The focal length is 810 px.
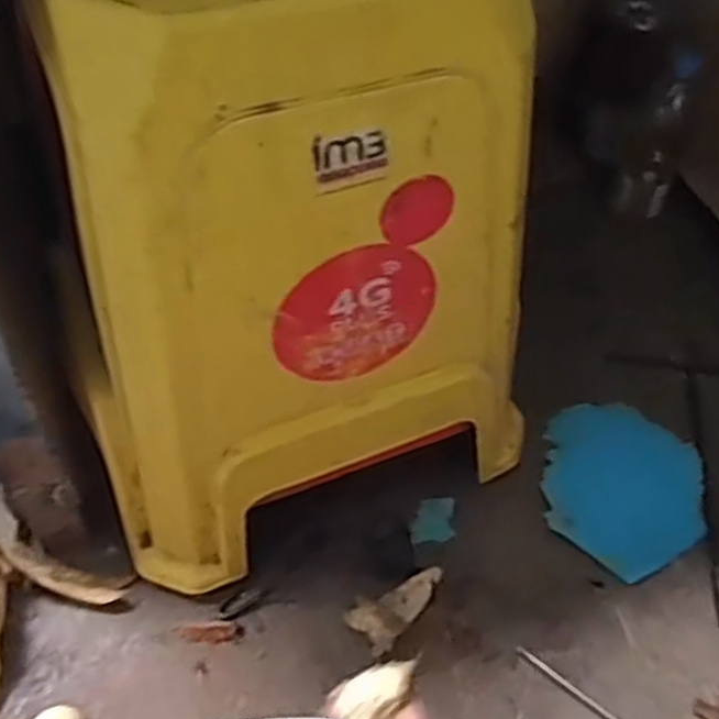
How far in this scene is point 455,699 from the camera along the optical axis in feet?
2.141

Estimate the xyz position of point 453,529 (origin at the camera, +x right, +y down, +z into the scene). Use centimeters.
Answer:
(8.6, 15.2, 73.4)

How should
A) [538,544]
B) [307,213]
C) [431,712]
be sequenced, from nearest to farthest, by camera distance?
[307,213], [431,712], [538,544]

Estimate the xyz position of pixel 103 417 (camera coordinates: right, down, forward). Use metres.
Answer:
(-0.186, 0.041, 0.614)

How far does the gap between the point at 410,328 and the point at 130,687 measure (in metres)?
0.362

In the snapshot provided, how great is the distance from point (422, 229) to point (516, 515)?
33.1 centimetres

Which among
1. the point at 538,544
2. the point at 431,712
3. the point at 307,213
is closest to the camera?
the point at 307,213

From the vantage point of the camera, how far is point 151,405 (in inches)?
21.68

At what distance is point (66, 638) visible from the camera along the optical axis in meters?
0.685

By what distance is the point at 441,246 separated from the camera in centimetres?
54.0

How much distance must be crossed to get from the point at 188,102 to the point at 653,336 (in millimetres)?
658

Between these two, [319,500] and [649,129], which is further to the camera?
[649,129]

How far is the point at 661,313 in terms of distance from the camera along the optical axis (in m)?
0.902

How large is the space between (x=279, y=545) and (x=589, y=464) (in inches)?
11.96

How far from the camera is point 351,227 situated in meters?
0.496

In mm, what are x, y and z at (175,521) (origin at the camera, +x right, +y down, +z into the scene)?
(-143, 126, 659)

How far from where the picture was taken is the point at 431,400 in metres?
0.643

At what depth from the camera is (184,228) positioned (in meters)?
0.447

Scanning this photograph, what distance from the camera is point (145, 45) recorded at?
37.8 centimetres

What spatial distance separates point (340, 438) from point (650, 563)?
1.028 ft

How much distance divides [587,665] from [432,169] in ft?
1.419

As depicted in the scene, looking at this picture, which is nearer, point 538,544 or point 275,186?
point 275,186

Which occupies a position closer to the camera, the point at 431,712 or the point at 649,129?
the point at 431,712
